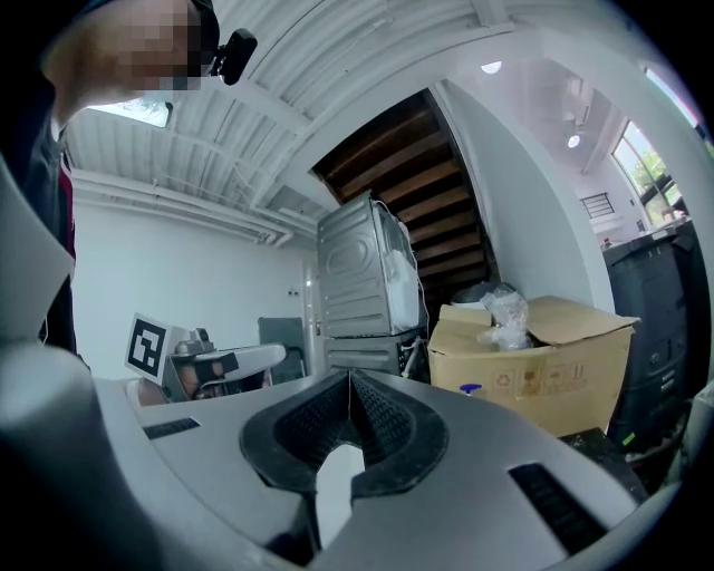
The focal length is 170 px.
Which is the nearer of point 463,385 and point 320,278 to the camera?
point 463,385

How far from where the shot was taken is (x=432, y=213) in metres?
1.561

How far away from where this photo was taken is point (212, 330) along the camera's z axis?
4.866 ft

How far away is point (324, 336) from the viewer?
1036 mm

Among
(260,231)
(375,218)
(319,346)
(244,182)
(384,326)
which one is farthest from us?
(319,346)

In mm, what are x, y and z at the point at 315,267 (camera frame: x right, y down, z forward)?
(-734, -305, 2861)

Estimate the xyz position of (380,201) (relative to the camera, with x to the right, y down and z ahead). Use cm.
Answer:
(15.0, -53.2, 100.3)

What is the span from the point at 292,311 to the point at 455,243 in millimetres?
2323

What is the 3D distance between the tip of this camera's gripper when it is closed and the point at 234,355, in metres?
0.140

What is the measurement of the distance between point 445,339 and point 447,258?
1728 mm

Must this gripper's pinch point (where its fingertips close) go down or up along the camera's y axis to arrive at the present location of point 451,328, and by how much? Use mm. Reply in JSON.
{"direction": "down", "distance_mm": 133}

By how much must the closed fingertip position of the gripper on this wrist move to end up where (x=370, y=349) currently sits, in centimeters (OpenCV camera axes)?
(7.5, 27.7, 71.3)

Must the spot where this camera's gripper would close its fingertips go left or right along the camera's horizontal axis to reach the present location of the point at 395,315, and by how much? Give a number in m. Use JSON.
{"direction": "right", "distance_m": 0.193}

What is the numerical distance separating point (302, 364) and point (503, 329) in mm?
2313

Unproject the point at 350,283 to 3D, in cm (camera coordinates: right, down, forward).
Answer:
(-3.7, -0.5, 94.8)

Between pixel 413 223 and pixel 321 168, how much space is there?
1.129 metres

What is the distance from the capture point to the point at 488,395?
29.2 centimetres

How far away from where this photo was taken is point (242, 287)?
6.182 feet

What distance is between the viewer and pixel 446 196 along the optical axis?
1428 millimetres

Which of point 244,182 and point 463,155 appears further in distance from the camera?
point 244,182

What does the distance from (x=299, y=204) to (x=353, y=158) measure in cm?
95.7

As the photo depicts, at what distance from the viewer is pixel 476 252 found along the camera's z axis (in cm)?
174.5

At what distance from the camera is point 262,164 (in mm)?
1390

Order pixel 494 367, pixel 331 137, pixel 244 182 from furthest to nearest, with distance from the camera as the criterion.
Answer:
1. pixel 244 182
2. pixel 331 137
3. pixel 494 367

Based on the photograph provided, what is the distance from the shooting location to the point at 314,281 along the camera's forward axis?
275.7 cm

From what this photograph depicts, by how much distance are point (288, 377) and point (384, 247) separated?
6.597 feet

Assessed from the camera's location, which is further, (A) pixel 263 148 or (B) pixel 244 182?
(B) pixel 244 182
